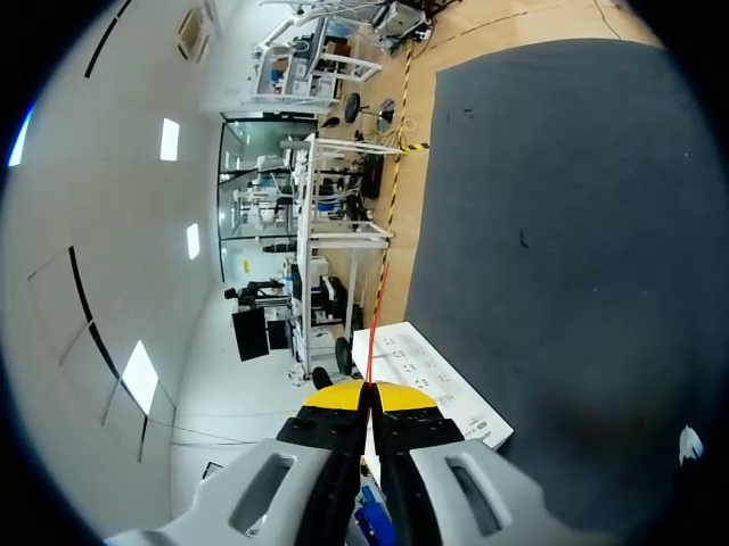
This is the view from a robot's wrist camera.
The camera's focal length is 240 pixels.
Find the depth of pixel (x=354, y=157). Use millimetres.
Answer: 2627 mm.
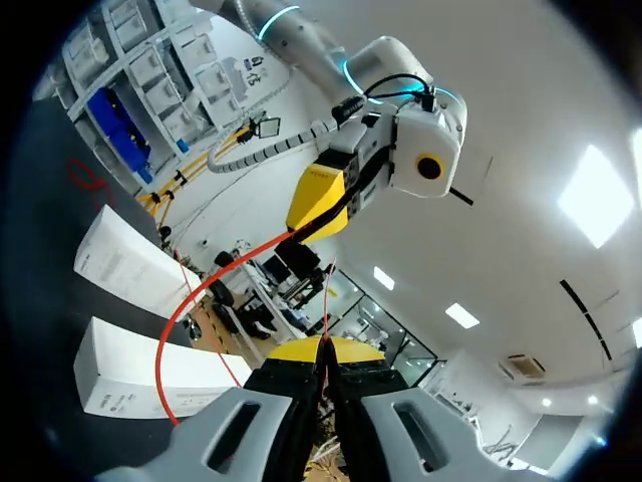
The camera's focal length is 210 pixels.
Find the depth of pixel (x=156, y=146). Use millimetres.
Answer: 1399 mm.
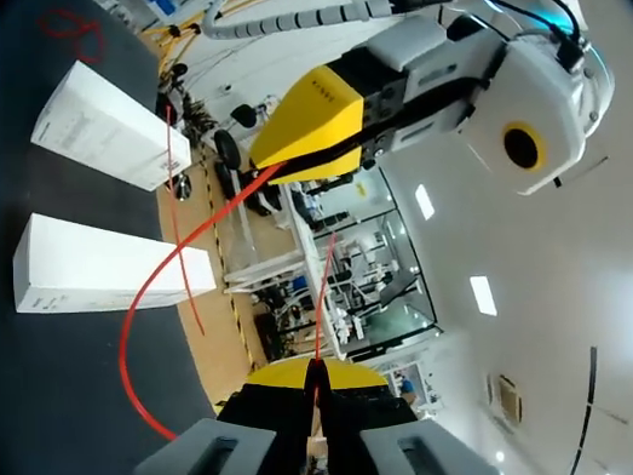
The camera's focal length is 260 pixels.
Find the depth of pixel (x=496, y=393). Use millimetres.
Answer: 2655 mm.
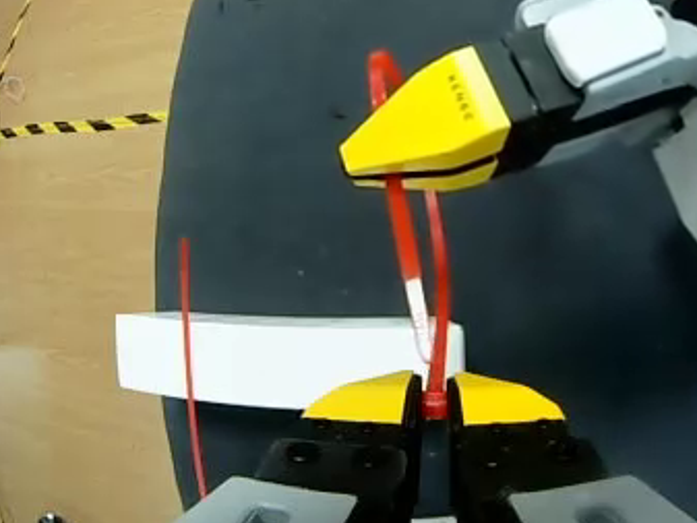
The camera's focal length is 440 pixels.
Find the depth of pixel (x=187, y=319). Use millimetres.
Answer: 320 mm.
